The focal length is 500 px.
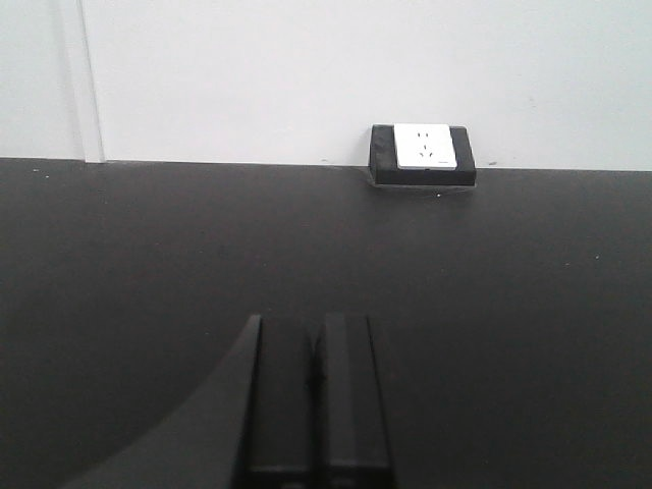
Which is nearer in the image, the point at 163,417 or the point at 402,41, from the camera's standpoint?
the point at 163,417

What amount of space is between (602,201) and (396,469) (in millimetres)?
732

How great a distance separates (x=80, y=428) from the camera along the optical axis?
1.028 feet

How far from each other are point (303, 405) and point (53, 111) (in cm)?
81.0

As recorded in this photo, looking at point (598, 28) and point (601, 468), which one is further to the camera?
point (598, 28)

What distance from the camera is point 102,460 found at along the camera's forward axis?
0.958ft

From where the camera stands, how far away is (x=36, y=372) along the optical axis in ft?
1.174

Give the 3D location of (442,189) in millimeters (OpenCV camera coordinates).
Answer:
(185, -47, 721)

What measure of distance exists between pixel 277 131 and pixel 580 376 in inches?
21.66

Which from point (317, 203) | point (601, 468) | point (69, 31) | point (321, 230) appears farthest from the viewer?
point (69, 31)

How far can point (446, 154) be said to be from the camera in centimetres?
73.8

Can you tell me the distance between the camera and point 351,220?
2.020 feet

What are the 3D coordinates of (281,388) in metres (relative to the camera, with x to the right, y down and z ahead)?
(-0.006, 0.030, 0.090)

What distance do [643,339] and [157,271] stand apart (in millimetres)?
431

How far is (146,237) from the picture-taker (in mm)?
560

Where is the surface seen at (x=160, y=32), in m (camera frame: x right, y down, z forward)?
(-0.219, -0.273, 0.723)

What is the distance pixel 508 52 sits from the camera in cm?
74.3

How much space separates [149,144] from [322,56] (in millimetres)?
301

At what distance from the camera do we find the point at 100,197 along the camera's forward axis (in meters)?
0.667

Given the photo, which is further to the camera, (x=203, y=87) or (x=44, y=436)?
(x=203, y=87)

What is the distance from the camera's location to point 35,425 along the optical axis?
314mm

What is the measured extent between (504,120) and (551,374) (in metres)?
0.512

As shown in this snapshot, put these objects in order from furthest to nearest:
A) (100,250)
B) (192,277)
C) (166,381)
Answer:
(100,250) > (192,277) > (166,381)
